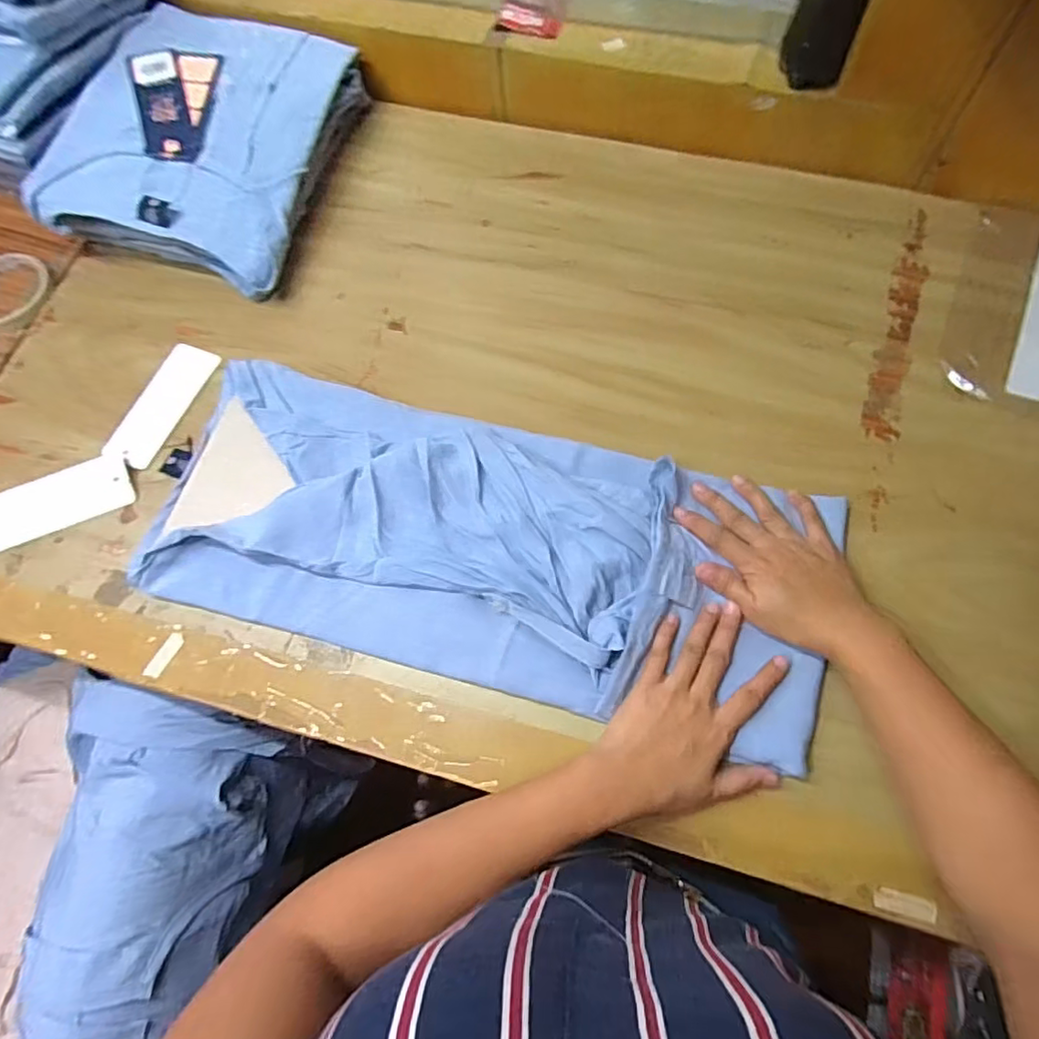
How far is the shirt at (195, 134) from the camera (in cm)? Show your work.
Opposite edges: (75, 99), (320, 185)
Real size ≈ 24.5 cm
Size in the image = √((320 − 75)² + (185 − 99)²) = 260 px
Focal length ≈ 600 px
Depth = focal length × real size / size in the image = 600 × 24.5 / 260 = 56.5 cm
